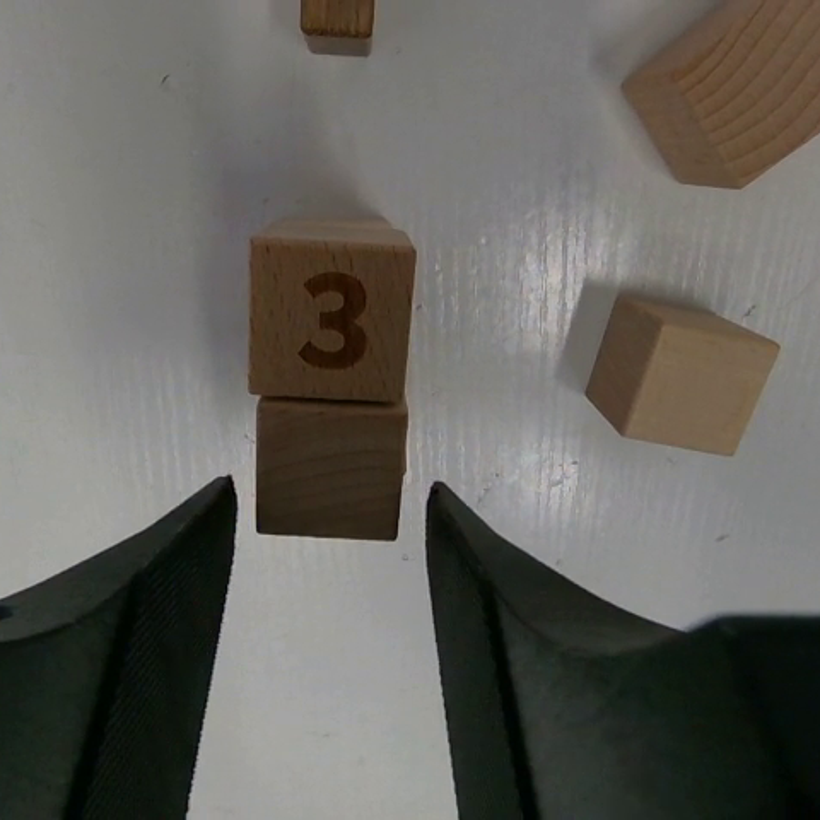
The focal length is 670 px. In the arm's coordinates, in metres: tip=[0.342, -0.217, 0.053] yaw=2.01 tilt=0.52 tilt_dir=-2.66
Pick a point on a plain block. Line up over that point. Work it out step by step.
Plain block: at (332, 465)
Where the gripper would land: (328, 493)
Gap right in the picture: about 0.002 m
Gap up in the picture: about 0.012 m
Picture right, in the arm's axes = (cos(yaw), sin(yaw)) = (cos(2.01), sin(2.01)) = (-0.425, 0.905)
Picture up, in the arm's axes = (-sin(yaw), cos(yaw)) = (-0.905, -0.425)
Move = gap right * picture right + gap up * picture up = 0.002 * (-0.425, 0.905) + 0.012 * (-0.905, -0.425) = (-0.012, -0.003) m
Target = tip + move = (0.342, -0.217) + (-0.012, -0.003) = (0.330, -0.220) m
Distance to move = sqrt((-0.012)^2 + (-0.003)^2) = 0.012 m
Lined up already (within 0.02 m)? 0.012 < 0.02, so yes
